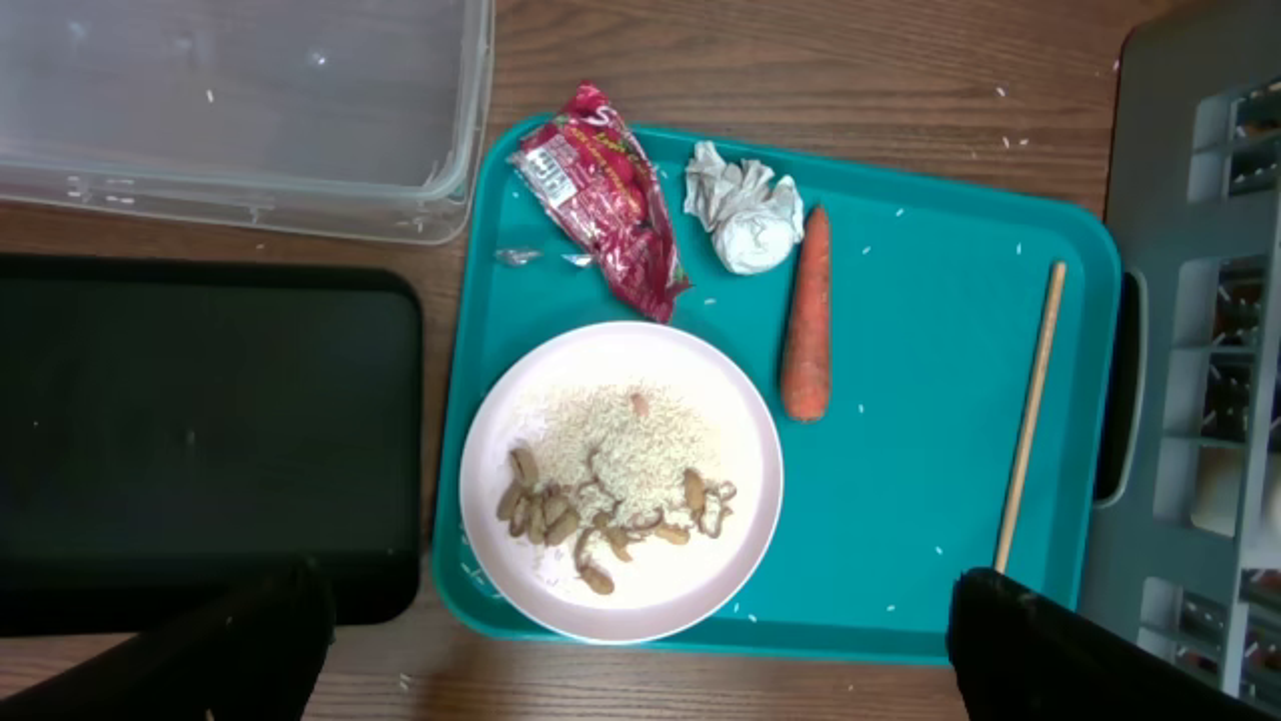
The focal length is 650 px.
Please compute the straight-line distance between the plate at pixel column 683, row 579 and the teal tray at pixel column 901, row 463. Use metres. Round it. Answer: 0.16 metres.
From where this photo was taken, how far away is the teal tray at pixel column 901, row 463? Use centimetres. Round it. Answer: 42 centimetres.
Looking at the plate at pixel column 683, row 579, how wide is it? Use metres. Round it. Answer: 0.19 metres.
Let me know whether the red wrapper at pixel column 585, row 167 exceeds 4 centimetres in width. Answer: Yep.
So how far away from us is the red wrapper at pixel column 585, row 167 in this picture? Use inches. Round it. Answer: 14 inches.
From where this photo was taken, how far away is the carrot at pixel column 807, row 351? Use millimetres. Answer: 382 millimetres.
